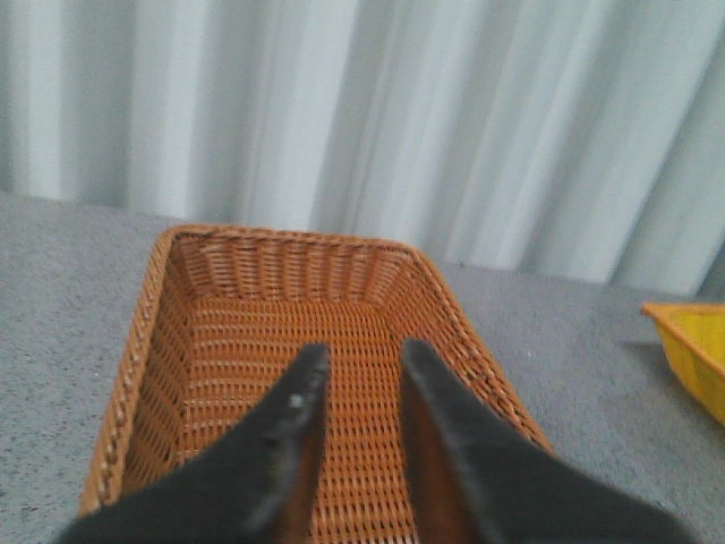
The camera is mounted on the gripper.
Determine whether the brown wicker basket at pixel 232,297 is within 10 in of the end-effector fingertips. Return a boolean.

false

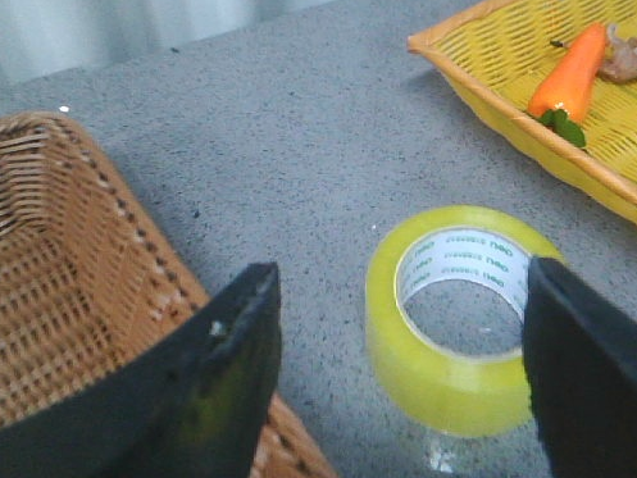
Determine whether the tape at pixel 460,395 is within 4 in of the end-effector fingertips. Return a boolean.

false

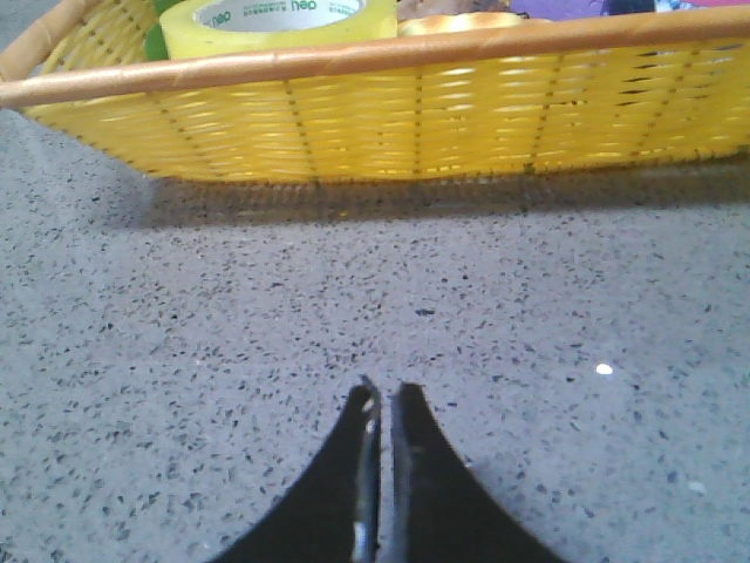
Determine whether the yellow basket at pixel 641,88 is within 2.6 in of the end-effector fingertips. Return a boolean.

false

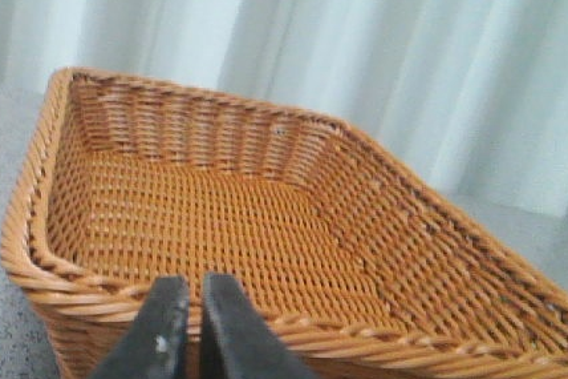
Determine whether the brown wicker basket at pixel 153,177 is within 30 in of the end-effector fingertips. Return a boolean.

true

